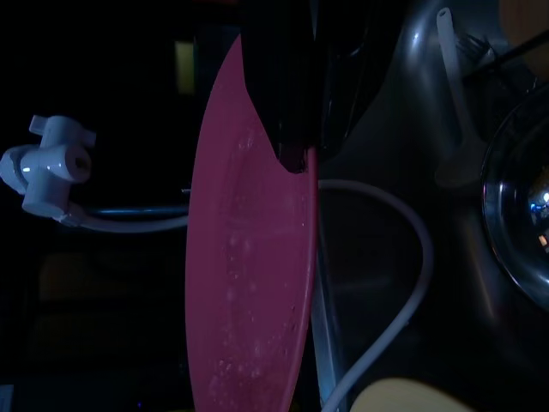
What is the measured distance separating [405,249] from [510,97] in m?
0.19

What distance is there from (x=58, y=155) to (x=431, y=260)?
36.5cm

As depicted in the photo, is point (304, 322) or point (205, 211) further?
point (205, 211)

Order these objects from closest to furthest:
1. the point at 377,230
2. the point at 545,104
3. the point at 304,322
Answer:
the point at 304,322 < the point at 545,104 < the point at 377,230

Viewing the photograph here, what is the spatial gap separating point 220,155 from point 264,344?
0.431 ft

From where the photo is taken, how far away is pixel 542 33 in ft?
1.00

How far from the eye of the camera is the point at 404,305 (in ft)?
1.18

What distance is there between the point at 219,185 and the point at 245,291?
8.3 cm

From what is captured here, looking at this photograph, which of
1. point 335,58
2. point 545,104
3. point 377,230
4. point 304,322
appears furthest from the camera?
point 377,230

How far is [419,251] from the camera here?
386mm

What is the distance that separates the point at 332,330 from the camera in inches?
13.85

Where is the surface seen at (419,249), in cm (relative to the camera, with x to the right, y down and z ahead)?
(16.6, 4.3, 38.6)

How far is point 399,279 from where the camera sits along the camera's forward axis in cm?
37.2

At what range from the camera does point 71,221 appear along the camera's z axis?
11.54 inches

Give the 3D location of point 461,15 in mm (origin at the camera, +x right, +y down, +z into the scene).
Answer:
(235, -247, 420)

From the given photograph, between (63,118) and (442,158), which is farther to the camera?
(442,158)

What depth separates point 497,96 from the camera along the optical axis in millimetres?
368

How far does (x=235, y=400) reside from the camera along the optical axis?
0.19 m

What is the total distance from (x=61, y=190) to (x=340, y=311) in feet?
0.94

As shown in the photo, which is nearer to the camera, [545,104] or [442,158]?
[545,104]

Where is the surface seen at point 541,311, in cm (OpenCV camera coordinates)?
(20.8, 7.7, 26.1)

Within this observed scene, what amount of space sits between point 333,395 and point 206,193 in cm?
20.9

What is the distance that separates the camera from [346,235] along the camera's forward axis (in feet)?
1.29
